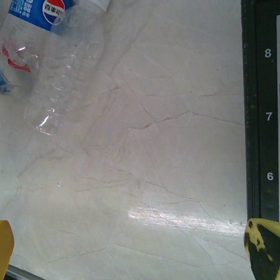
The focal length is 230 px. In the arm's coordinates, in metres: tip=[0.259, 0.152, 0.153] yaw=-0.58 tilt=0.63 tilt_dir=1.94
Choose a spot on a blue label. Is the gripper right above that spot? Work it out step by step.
Blue label: pixel (34, 11)
Where the gripper would land: (206, 166)
Gap right in the picture: about -0.157 m
Gap up in the picture: about 0.153 m
Picture right, in the arm's axes = (cos(yaw), sin(yaw)) = (cos(-0.58), sin(-0.58)) = (0.836, -0.548)
Picture up, in the arm's axes = (-sin(yaw), cos(yaw)) = (0.548, 0.836)
Move = gap right * picture right + gap up * picture up = -0.157 * (0.836, -0.548) + 0.153 * (0.548, 0.836) = (-0.047, 0.214) m
New position = tip + move = (0.259, 0.152) + (-0.047, 0.214) = (0.212, 0.366) m
Distance to move = sqrt((-0.047)^2 + 0.214^2) = 0.219 m
Lined up (within 0.02 m)? 0.219 >= 0.02, so no
